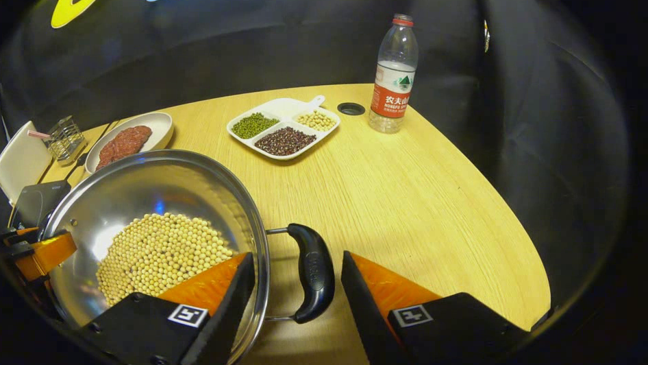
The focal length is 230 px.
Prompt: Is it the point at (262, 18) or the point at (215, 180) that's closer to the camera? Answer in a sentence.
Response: Measured from the camera, the closer of the point at (262, 18) and the point at (215, 180) is the point at (215, 180).

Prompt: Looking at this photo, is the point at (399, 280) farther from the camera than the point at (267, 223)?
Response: nope

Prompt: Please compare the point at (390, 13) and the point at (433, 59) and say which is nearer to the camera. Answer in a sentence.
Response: Between the point at (390, 13) and the point at (433, 59), the one that comes first in depth is the point at (390, 13).

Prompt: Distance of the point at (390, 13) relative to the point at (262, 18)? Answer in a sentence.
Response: distance from the point at (262, 18) to the point at (390, 13) is roughly 32.9 cm

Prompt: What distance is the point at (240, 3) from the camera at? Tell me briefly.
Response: The depth of the point at (240, 3) is 30.6 cm.

